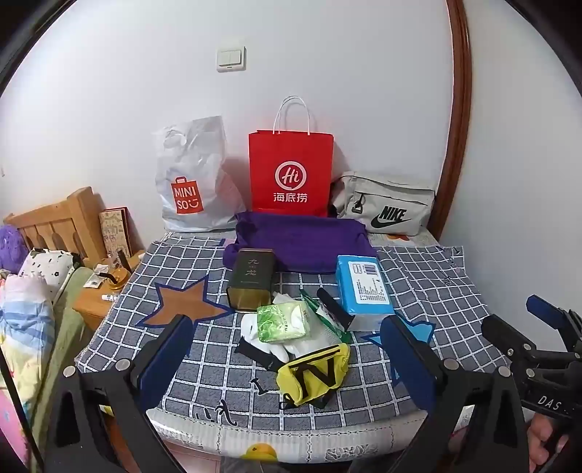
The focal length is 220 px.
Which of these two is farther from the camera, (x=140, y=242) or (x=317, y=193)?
(x=140, y=242)

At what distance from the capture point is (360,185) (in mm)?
614

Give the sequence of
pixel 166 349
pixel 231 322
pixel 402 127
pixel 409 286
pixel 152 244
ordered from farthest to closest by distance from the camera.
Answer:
pixel 402 127 > pixel 152 244 > pixel 409 286 > pixel 231 322 > pixel 166 349

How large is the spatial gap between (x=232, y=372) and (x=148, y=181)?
0.73m

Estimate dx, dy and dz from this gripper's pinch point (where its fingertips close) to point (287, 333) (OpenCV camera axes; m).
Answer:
(0.000, 0.080, 0.172)

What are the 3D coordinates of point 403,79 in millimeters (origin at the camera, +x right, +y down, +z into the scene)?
(384, -576, 497)

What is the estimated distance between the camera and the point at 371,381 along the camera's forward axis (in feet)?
0.97

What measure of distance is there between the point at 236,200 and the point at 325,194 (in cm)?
25.3

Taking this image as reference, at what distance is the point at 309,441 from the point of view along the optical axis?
0.22 m

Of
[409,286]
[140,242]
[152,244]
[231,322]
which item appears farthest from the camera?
[140,242]

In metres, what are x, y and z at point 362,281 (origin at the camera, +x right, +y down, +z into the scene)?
(0.142, 0.054, 0.402)

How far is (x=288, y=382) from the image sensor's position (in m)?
0.26

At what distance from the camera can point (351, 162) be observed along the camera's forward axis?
26.85 inches

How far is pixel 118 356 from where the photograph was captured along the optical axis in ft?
0.92

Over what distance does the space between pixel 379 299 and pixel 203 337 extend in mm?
316

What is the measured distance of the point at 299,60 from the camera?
48.4cm

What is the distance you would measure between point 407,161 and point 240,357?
78.6 cm

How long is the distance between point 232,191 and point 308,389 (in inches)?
20.46

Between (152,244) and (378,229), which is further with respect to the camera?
(378,229)

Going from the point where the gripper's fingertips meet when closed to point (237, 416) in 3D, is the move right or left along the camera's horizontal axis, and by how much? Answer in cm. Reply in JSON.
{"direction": "left", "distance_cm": 6.8}

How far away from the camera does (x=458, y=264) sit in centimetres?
57.4

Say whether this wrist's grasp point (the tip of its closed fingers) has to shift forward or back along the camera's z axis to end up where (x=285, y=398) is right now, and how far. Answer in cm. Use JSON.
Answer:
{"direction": "forward", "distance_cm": 14.4}

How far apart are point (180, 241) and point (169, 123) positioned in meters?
0.41

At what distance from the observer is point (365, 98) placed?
55.3 cm

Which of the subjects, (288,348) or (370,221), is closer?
(288,348)

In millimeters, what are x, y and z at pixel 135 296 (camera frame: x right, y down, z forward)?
(-328, 95, 396)

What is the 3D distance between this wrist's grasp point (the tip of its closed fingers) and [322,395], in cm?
22.2
